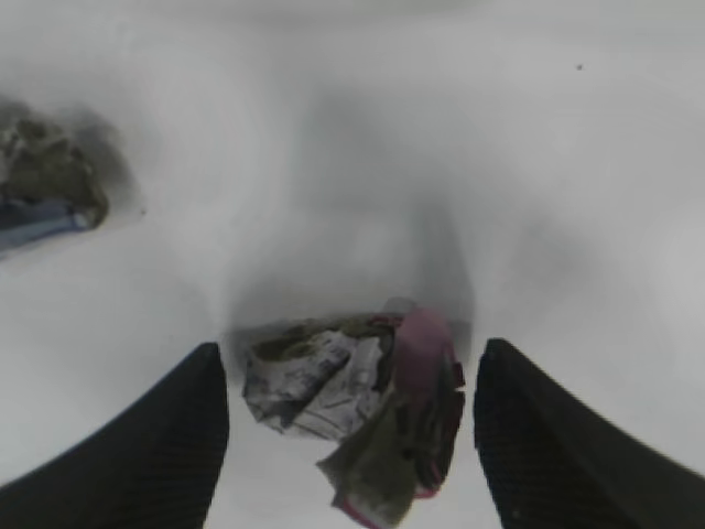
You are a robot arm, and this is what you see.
The paper wad at (349, 412) — depth (inches)? Answer in a sentence.
Answer: From the viewpoint of this photo, the paper wad at (349, 412) is 4.8 inches away.
Between the paper wad at (349, 412) and point (502, 488), how far is it (inches)? Answer in a sentence.
Answer: The distance of point (502, 488) from the paper wad at (349, 412) is about 1.4 inches.
What depth would a depth sensor at the camera report for point (673, 87) (inches)? Answer in a sentence.
Answer: Point (673, 87) appears at a camera distance of 4.5 inches.
How much more distant from the viewpoint is point (607, 310) than point (270, 17) (inches)? Answer in a sentence.
Answer: Relative to point (270, 17), point (607, 310) is further back by 1.0 inches.
Please report the distance between the lens and point (216, 339). (Unit: inches) Answer in a sentence.
Answer: Point (216, 339) is at a depth of 4.9 inches.
Guess how far point (502, 488) is from the lens. (Unit: inches) Answer in a sentence.
Answer: Point (502, 488) is at a depth of 4.1 inches.
Tell me how far into the scene point (665, 78) sits, measured from the camera. (Unit: inches) Answer in a sentence.
Answer: The depth of point (665, 78) is 4.5 inches.
Next, the distance between point (665, 78) and point (270, 17). (Unit: inches) Answer in a sentence.
Answer: The actual distance between point (665, 78) and point (270, 17) is close to 3.2 inches.
